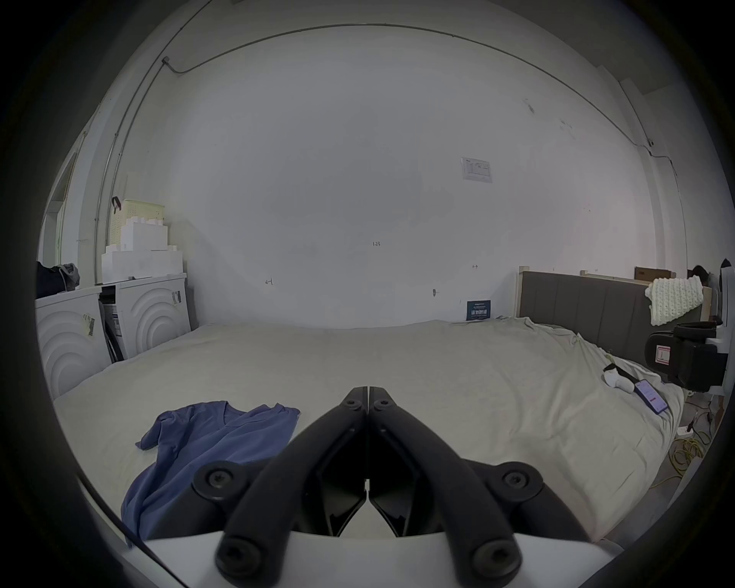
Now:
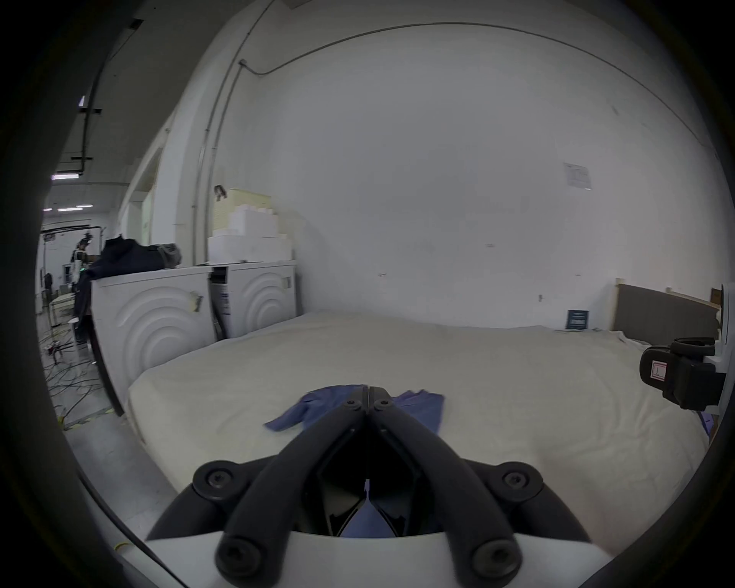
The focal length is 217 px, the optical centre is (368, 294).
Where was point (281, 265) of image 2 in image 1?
[170, 279]
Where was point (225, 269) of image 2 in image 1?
[114, 288]
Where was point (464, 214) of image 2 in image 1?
[349, 214]
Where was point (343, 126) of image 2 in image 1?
[239, 128]
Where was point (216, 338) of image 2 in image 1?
[111, 361]
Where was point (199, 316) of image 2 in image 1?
[93, 339]
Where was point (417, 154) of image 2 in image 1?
[305, 155]
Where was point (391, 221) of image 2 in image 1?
[275, 226]
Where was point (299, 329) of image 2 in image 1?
[185, 346]
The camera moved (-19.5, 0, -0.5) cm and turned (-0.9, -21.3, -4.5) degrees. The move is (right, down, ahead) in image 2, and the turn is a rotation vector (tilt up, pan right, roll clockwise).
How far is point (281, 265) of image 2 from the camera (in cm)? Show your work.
In image 1: (170, 279)
Lens distortion: too large to triangulate
Depth ≈ 128.5 cm
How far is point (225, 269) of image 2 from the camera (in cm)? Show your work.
In image 1: (114, 288)
Lens distortion: too large to triangulate
Depth ≈ 90.5 cm
